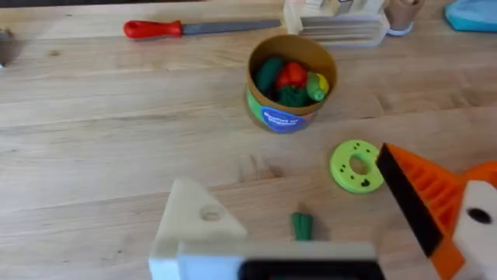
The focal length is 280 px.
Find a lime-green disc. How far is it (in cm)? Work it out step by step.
Location: (358, 183)
Edges: (351, 140), (359, 193)
Span in pixels = √((359 - 351)² + (193 - 140)²) = 54 px
True span ≈ 8.7 cm
Distance = focal length · true span / span in pixels = 280 · 8.7 / 54 = 45.1 cm
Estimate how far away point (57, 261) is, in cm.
37.8
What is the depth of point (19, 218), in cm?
39.6
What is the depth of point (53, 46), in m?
0.52
